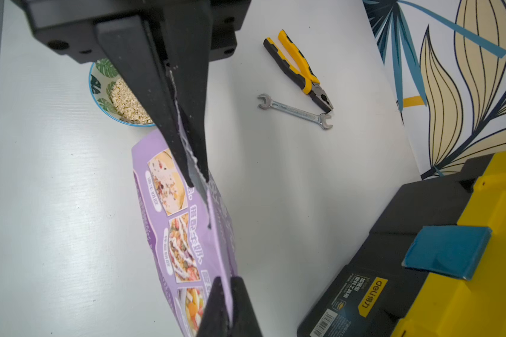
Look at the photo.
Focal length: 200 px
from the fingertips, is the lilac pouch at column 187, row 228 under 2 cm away no
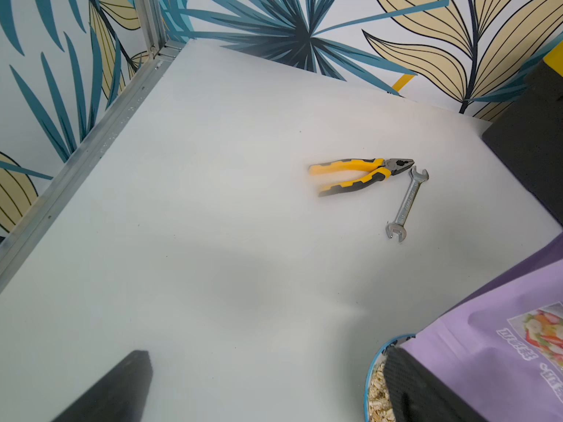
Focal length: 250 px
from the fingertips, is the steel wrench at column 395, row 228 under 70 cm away yes
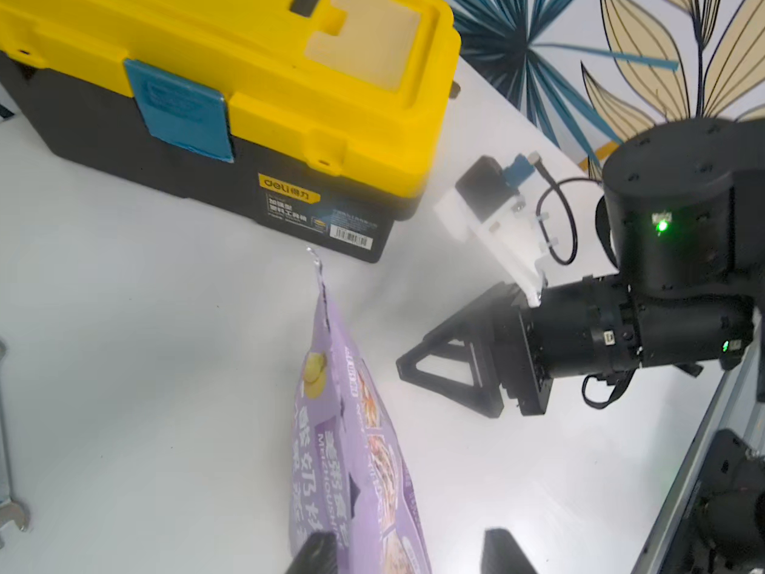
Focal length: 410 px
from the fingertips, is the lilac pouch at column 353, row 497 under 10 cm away yes
